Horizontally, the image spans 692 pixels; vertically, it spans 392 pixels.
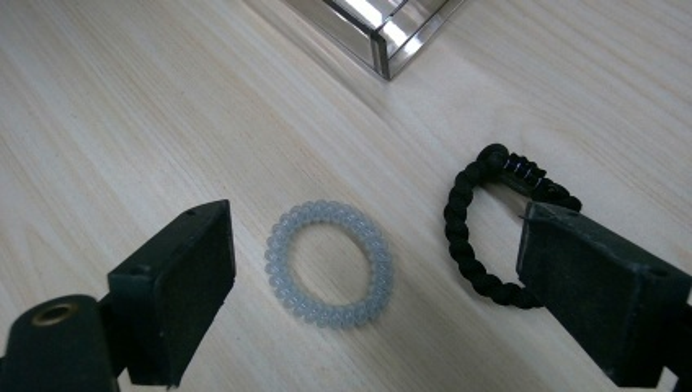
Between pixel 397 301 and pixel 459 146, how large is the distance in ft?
0.225

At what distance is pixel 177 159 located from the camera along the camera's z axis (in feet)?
0.536

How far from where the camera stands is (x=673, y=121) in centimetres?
14.0

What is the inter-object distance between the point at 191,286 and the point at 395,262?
0.085 m

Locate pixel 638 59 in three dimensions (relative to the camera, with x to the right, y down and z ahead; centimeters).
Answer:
(12.3, -5.7, 14.7)

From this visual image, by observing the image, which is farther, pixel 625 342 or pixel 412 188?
pixel 412 188

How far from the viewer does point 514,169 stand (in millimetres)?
132

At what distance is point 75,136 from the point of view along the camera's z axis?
0.173 meters

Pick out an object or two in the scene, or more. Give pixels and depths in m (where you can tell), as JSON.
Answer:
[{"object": "clear spiral ring", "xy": [327, 263]}, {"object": "black beaded bracelet", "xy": [469, 237]}, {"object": "box", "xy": [384, 49], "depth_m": 0.140}]

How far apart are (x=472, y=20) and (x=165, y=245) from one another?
0.157 m

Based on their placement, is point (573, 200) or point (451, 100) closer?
point (573, 200)

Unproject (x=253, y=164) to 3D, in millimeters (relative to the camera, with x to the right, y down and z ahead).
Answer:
(-40, -15, 158)

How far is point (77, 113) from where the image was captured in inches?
6.93

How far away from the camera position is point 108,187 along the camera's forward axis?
0.541ft

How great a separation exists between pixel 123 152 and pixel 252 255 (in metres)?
0.083

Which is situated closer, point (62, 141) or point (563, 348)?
point (563, 348)

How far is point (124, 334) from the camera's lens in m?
0.065

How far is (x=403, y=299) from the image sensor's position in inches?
5.43
